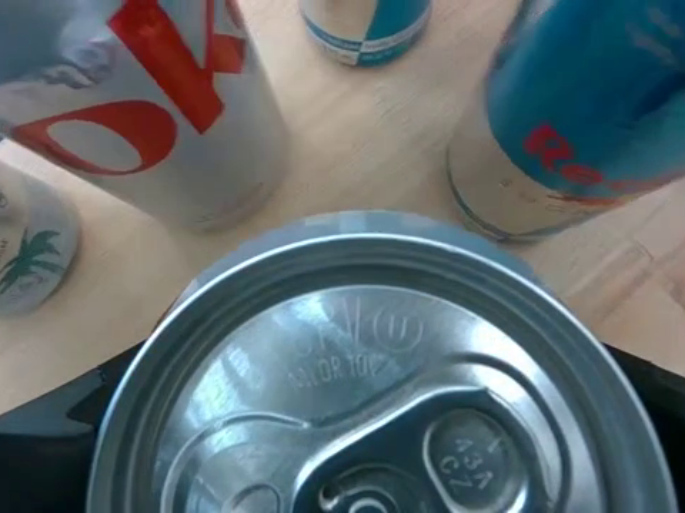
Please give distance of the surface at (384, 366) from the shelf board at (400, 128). 5.4 inches.
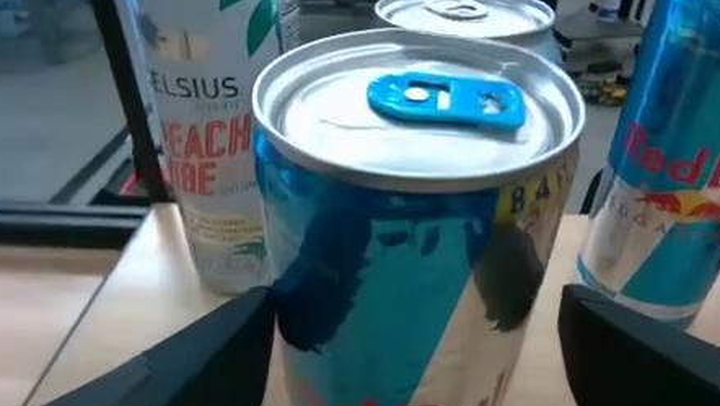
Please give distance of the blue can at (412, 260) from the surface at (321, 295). 0.7 inches.
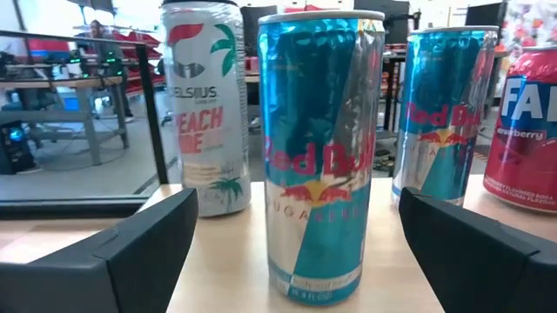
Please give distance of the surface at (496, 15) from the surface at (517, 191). 185.6 inches.
